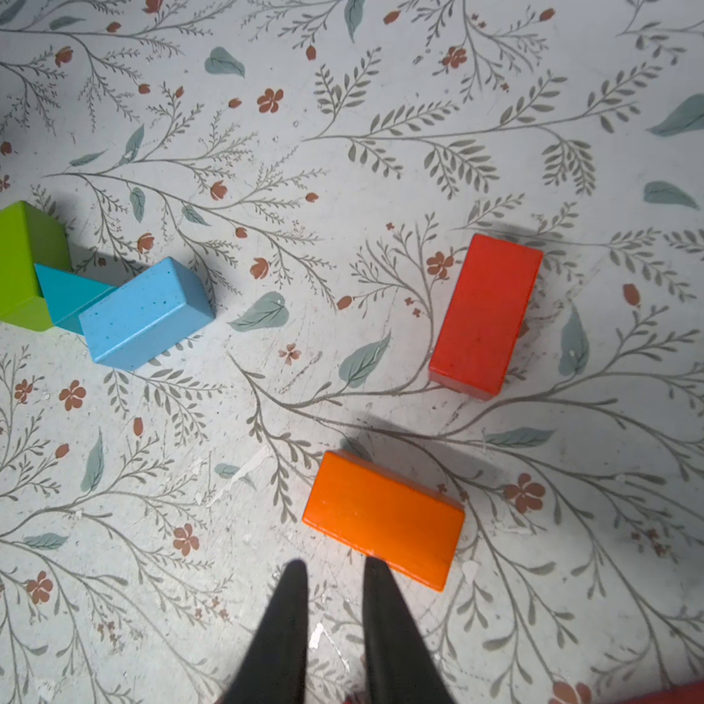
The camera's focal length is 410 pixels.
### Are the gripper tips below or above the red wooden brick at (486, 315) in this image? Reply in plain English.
In the image, the gripper tips are below the red wooden brick at (486, 315).

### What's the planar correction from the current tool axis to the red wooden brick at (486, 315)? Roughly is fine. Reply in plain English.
The sideways and vertical offset from the gripper's axis to the red wooden brick at (486, 315) is 6 centimetres to the right and 3 centimetres up.

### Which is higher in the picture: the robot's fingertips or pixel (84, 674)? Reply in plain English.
The robot's fingertips are higher in the picture.

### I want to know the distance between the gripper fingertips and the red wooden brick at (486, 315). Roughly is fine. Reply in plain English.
11 centimetres from the fingertips.

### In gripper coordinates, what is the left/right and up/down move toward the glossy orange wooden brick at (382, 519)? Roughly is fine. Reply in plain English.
Go 2 centimetres to the right and 4 centimetres down.

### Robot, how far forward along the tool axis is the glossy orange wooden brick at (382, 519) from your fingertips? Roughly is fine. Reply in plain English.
5 centimetres along the approach axis.

